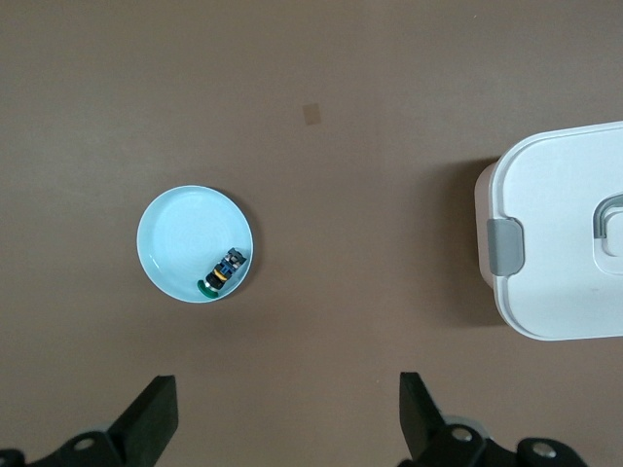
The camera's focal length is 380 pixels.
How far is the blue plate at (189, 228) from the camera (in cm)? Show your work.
Actual span ≈ 18.2 cm
Opposite edges: (194, 186), (194, 302)
Span in the image = 302 - 186 = 116 px
Depth = focal length · actual span / span in the image = 380 · 18.2 / 116 = 59.6 cm
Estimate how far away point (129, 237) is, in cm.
60.9
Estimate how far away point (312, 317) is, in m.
0.605
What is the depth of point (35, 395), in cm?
66.2
